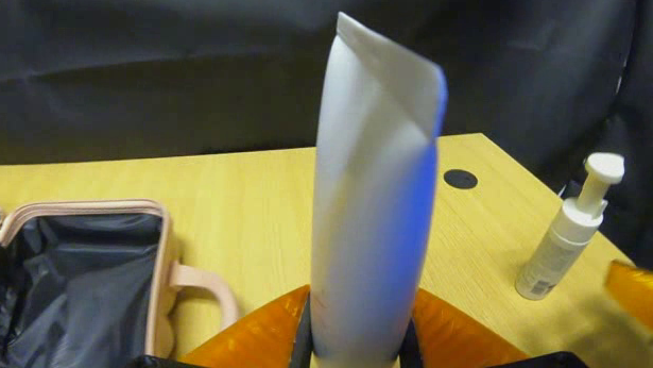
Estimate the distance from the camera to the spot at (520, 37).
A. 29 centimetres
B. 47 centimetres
B
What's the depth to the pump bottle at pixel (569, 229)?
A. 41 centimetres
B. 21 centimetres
B
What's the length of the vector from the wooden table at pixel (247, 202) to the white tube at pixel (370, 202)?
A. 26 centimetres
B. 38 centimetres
B
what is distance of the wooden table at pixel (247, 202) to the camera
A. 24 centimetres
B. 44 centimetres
B
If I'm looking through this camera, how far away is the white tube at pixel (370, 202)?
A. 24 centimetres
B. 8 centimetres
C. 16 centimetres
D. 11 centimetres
B
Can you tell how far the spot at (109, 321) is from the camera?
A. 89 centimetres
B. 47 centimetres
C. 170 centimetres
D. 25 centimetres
D
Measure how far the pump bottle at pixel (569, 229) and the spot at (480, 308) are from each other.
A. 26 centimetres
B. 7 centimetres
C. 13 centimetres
C
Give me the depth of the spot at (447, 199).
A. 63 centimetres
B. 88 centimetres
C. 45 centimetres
C
